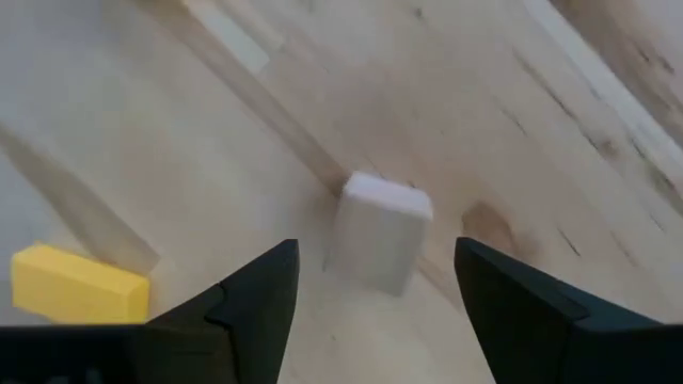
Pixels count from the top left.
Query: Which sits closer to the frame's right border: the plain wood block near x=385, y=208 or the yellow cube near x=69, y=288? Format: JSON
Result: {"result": "the plain wood block"}
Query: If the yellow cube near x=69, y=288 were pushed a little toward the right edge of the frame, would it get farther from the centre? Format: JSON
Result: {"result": "no"}
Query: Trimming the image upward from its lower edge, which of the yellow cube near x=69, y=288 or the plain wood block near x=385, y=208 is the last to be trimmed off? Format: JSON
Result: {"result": "the plain wood block"}
